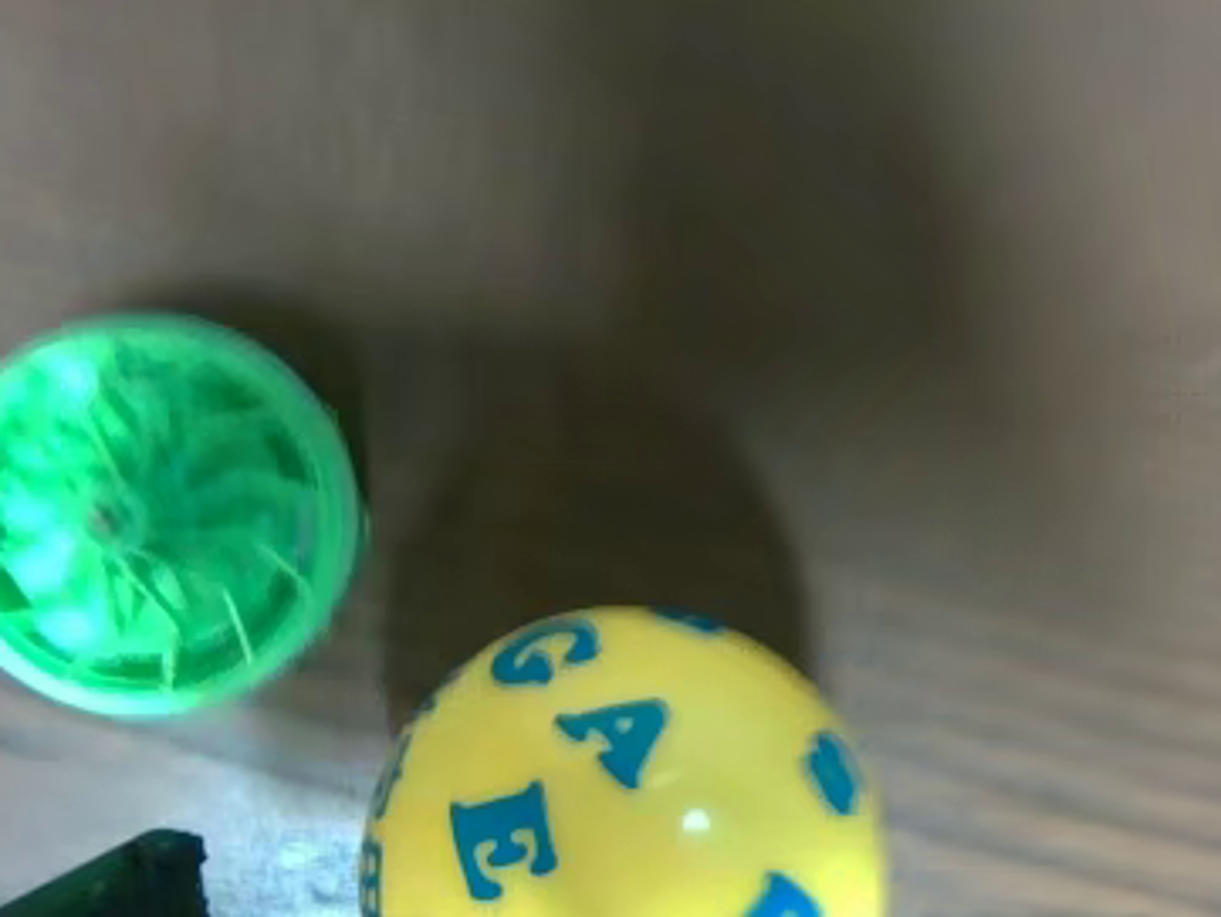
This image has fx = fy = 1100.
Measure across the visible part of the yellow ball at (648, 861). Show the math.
Physical size: about 6.0 cm
Endpoints: (363, 861), (884, 861)
Size in the image = 884 - 363 = 521 px
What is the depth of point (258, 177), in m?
0.166
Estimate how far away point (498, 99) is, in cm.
17.2
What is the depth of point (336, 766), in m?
0.168
